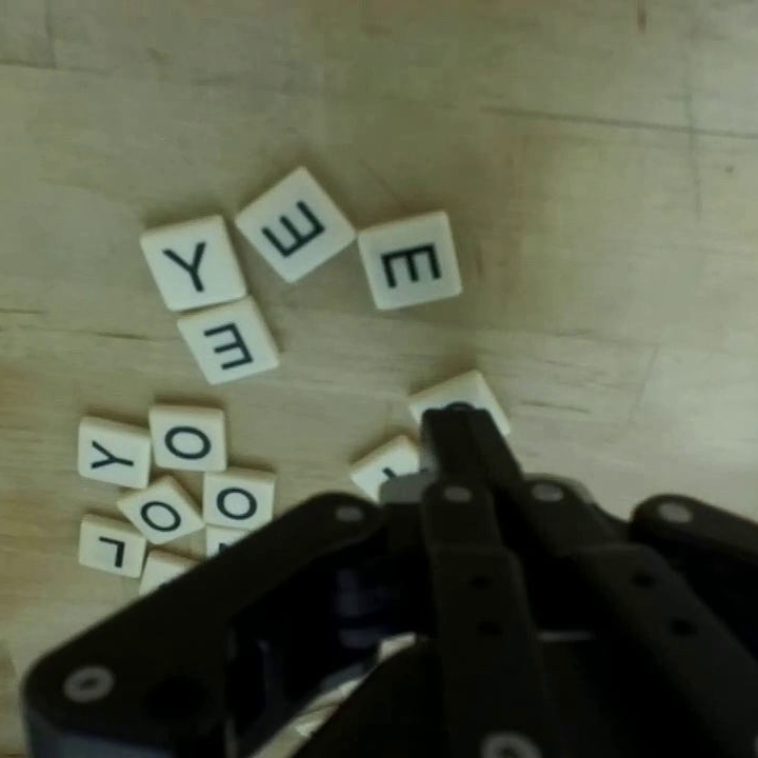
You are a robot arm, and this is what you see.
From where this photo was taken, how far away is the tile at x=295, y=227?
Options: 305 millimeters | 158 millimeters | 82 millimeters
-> 158 millimeters
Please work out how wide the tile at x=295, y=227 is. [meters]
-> 0.019 meters
